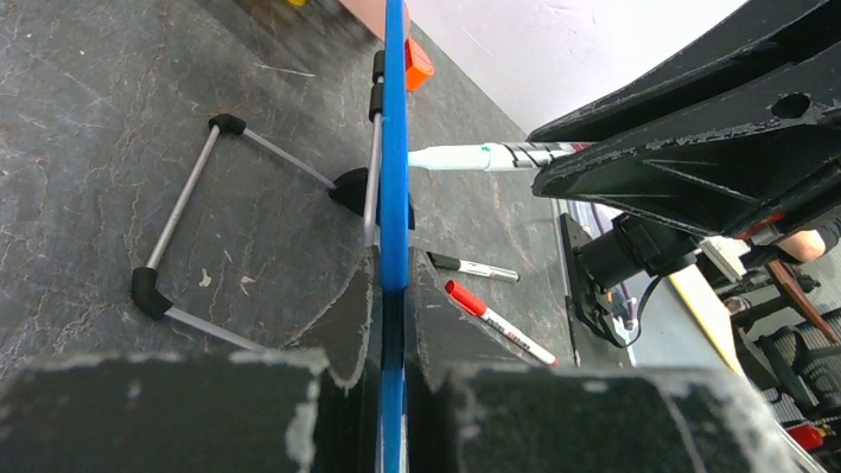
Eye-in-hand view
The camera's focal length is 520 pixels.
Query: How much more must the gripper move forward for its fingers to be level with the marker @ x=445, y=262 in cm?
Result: Approx. 15cm.
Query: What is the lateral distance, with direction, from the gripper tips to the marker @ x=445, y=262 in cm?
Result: My estimate is 4cm to the right.
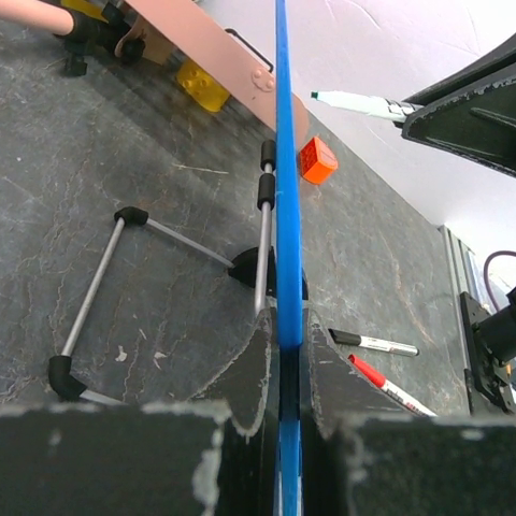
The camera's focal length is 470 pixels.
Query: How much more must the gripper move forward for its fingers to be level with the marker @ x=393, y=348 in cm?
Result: Approx. 15cm.
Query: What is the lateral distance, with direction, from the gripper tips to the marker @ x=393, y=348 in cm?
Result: My estimate is 10cm to the right.
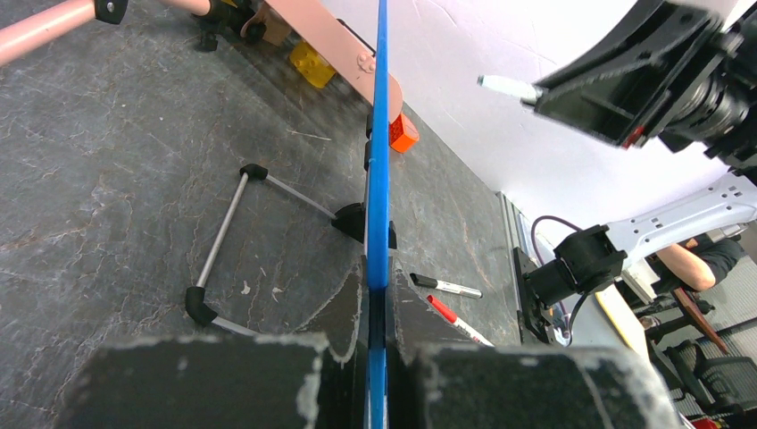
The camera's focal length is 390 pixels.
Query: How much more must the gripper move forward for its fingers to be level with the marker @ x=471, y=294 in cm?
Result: Approx. 16cm.
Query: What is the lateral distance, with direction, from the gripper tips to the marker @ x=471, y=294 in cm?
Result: My estimate is 11cm to the right.
